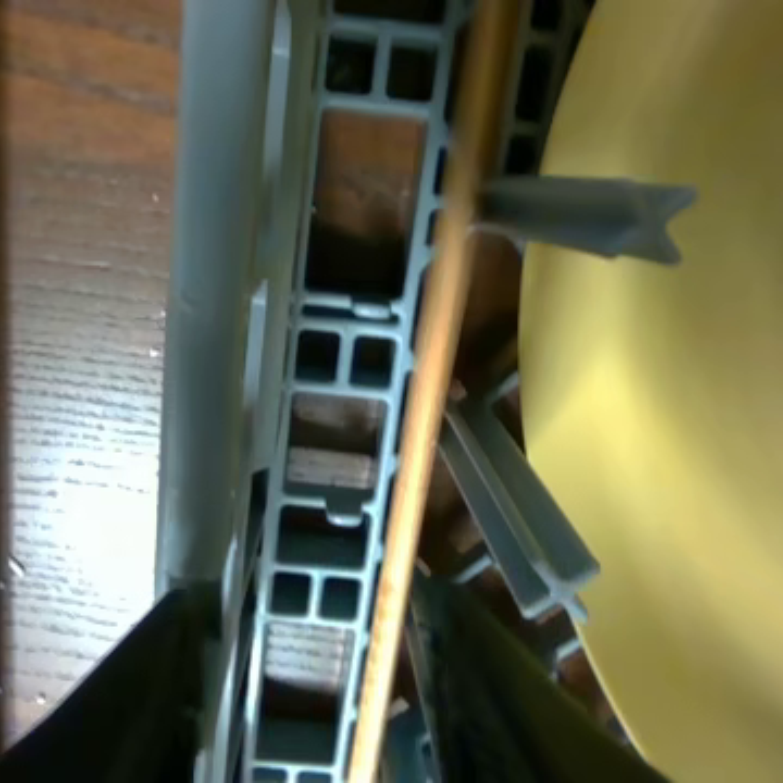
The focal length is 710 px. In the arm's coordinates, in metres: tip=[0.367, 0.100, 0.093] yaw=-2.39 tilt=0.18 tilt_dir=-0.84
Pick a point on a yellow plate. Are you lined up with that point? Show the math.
Yellow plate: pixel (775, 85)
Spot straight below the gripper: (302, 424)
Error right in the image ≈ 0.101 m
Error up in the image ≈ 0.083 m
Image right, in the arm's axes = (cos(yaw), sin(yaw)) = (cos(-2.39), sin(-2.39)) = (-0.731, -0.683)
Image up, in the arm's axes = (-sin(yaw), cos(yaw)) = (0.683, -0.731)
Move = error right × image right + error up × image up = 0.101 × (-0.731, -0.683) + 0.083 × (0.683, -0.731) = (-0.017, -0.130) m
Target = tip + move = (0.367, 0.100) + (-0.017, -0.130) = (0.350, -0.030) m
Length of the move = √((-0.017)² + (-0.130)²) = 0.131 m
Lined up (within 0.02 m)? 0.131 ≥ 0.02, so no
